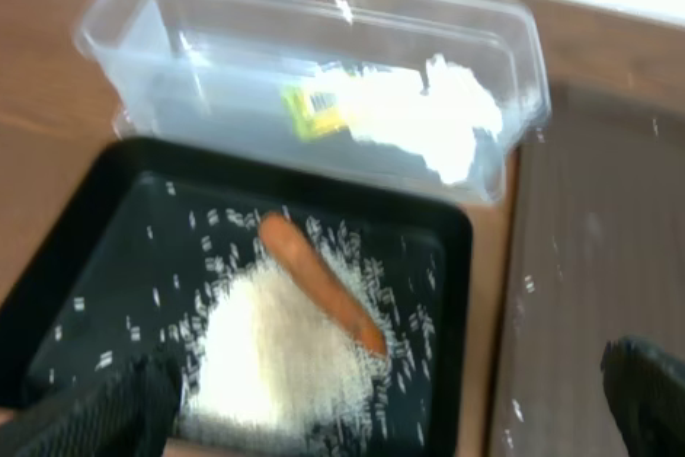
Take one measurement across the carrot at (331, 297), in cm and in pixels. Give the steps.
Real size ~ 12.5 cm
Opposite edges: (263, 216), (382, 356)
Apparent size = sqrt((382 - 263)**2 + (356 - 216)**2) = 184 px
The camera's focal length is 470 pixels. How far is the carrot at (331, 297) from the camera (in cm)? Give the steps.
Distance = focal length * real size / apparent size = 470 * 12.5 / 184 = 31.9 cm
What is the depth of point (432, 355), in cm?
32.2
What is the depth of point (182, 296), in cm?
31.9
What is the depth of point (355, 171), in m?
0.395
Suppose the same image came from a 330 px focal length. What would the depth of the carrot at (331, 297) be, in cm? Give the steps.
Distance = focal length * real size / apparent size = 330 * 12.5 / 184 = 22.4 cm
